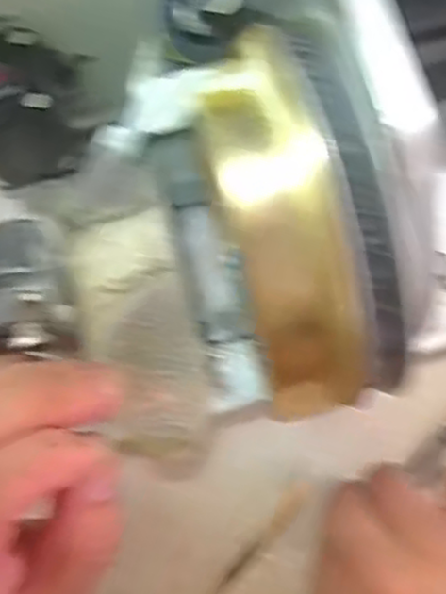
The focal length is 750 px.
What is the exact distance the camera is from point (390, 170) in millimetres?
185

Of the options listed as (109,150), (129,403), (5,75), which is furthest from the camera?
(129,403)

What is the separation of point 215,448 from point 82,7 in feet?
0.71

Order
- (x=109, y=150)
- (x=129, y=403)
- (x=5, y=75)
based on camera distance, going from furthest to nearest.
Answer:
(x=129, y=403)
(x=5, y=75)
(x=109, y=150)

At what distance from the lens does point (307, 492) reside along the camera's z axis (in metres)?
0.36

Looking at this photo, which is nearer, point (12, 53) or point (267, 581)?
point (12, 53)

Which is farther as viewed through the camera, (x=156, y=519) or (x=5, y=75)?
(x=156, y=519)

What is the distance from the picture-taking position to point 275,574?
1.165ft

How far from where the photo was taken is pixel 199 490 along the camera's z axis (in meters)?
0.36

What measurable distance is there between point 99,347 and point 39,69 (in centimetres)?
13.1

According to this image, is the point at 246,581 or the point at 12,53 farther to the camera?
the point at 246,581

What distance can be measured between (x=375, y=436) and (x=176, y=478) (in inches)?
3.89

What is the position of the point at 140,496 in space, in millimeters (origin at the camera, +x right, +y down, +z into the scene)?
(-39, 94, 356)

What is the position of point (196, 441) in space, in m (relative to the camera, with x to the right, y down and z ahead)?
(-0.012, 0.069, 0.358)

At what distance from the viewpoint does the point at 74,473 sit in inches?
8.86

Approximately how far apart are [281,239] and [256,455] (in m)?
0.18

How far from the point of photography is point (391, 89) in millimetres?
187

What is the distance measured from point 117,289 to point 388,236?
201mm

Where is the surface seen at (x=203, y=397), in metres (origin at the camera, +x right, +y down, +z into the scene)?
(-0.009, 0.048, 0.358)

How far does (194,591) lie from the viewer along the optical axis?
1.163 feet

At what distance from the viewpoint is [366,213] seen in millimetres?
187

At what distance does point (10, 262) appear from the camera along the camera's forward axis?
273 mm

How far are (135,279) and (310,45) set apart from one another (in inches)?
7.30
